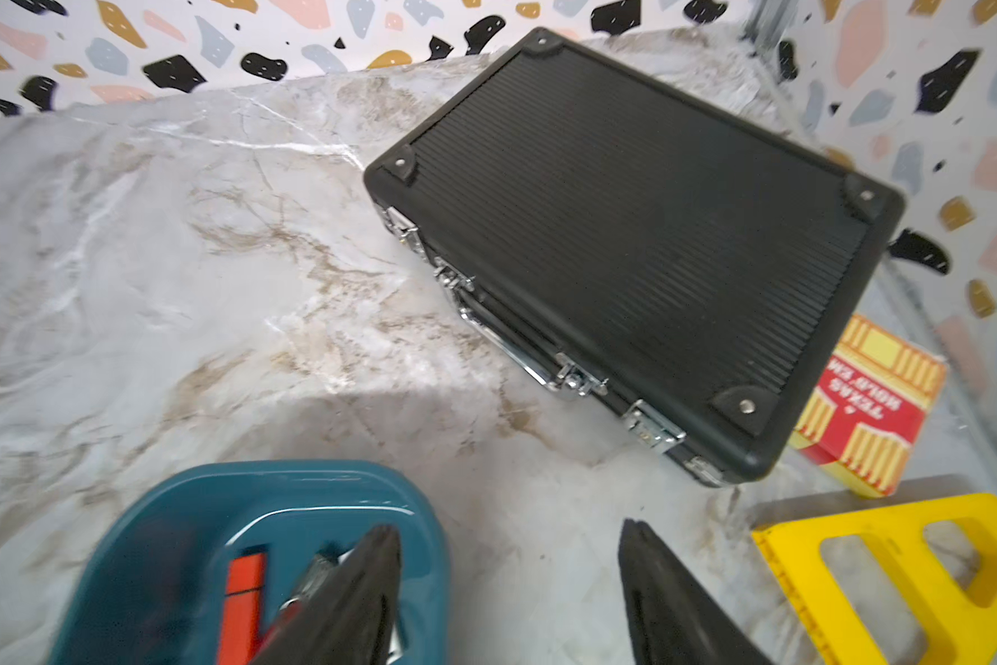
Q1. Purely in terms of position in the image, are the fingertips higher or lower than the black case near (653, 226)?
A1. Lower.

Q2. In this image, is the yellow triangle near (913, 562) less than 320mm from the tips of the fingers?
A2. Yes.

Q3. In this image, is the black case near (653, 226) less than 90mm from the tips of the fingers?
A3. No.

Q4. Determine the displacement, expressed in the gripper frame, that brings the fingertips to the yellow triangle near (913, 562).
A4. Right 203mm, down 97mm, forward 60mm.

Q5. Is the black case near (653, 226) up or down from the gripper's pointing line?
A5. Up.

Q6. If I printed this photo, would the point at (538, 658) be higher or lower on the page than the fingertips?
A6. Lower.

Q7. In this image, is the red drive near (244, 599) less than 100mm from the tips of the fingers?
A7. No.

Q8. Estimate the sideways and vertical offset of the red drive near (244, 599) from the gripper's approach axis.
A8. Left 147mm, down 127mm.

